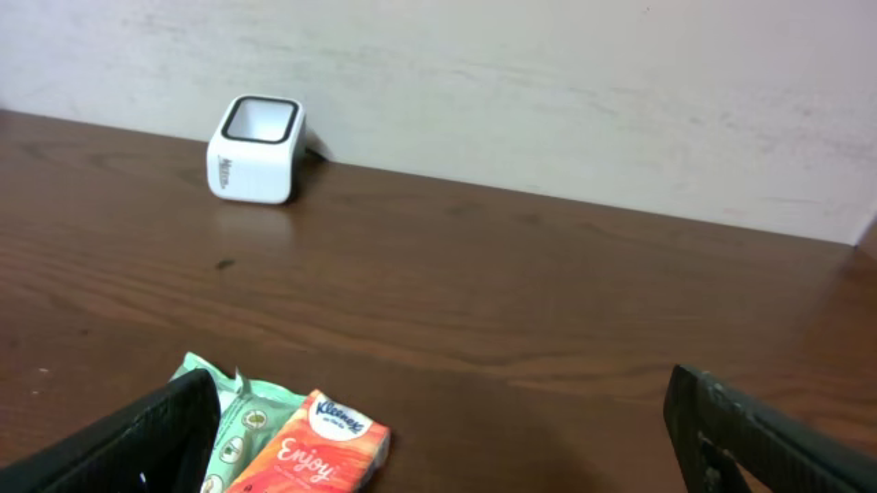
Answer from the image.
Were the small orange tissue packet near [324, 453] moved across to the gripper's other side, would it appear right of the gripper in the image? Yes
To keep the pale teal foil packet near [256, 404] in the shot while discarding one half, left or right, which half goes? Right
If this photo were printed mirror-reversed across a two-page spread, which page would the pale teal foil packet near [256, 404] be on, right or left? Right
